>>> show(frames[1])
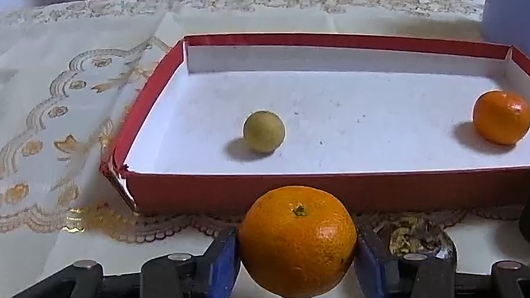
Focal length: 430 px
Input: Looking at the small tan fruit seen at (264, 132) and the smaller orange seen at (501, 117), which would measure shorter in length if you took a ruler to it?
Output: the small tan fruit
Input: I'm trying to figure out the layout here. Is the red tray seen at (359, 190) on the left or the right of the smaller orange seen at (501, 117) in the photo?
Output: left
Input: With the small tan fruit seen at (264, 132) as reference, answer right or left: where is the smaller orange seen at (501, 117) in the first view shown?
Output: right
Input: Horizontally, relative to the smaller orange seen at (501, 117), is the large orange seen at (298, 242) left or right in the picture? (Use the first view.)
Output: left
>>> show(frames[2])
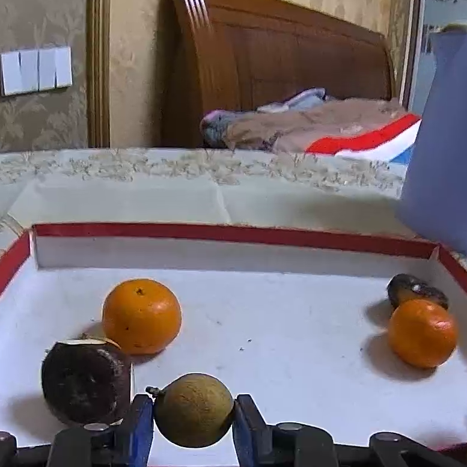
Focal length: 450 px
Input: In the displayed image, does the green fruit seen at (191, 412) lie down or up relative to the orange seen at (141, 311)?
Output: down
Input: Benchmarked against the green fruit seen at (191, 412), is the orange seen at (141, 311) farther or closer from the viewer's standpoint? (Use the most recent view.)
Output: farther
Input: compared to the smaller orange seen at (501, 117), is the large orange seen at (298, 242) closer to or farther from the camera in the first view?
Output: closer
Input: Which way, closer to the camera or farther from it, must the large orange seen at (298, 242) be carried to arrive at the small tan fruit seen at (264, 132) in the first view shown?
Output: farther
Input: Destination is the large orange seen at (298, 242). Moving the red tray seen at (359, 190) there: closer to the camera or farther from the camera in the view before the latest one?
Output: closer
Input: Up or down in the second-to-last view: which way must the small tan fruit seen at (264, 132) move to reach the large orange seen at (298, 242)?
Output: down
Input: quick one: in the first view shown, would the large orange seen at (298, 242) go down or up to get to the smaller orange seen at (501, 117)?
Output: up
